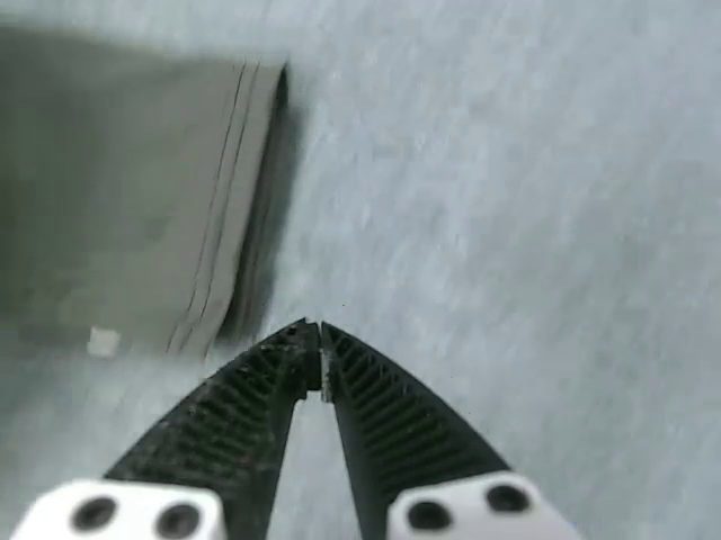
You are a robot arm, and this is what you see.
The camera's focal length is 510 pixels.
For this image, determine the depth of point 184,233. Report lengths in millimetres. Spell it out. Two hundred sixty-four millimetres
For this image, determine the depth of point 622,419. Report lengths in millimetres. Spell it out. Two hundred eighty-nine millimetres
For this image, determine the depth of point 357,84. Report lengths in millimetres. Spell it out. Two hundred sixty-nine millimetres
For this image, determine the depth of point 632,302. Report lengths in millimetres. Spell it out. Two hundred eighty-nine millimetres
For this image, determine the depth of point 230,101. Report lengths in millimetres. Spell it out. Two hundred sixty-three millimetres
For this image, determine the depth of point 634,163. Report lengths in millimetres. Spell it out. Two hundred eighty-six millimetres
